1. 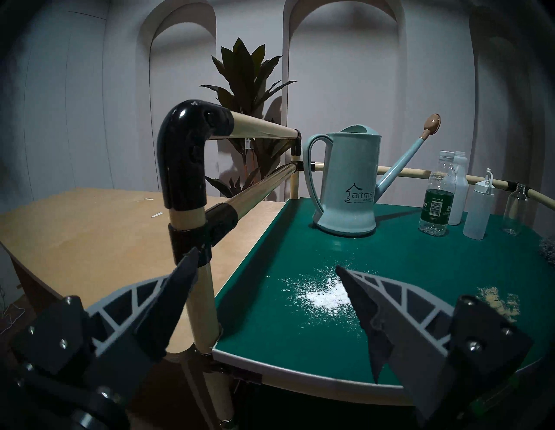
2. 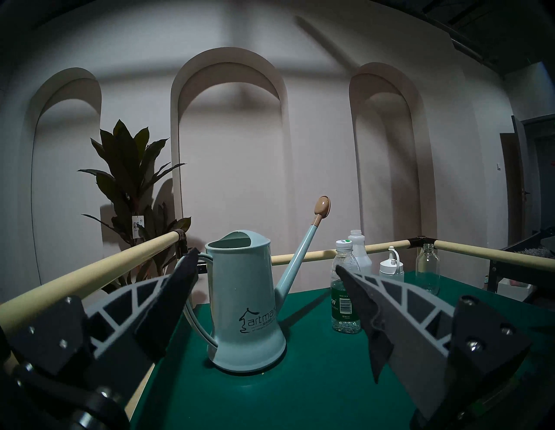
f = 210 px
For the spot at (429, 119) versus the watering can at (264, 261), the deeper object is the spot at (429, 119).
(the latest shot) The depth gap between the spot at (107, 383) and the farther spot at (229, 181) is 152.9cm.
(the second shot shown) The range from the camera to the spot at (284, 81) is 145.9cm.
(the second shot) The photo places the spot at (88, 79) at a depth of 133.8cm.
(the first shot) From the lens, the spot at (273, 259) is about 34.7cm away.
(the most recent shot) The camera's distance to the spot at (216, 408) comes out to 24.0cm.
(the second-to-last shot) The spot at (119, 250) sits 41.4cm from the camera.
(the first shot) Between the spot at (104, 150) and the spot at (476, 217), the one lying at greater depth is the spot at (104, 150).
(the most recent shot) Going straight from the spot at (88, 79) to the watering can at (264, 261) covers 213.1cm.
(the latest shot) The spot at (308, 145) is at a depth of 149.2cm.
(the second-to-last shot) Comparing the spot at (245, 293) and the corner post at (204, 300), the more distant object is the spot at (245, 293).
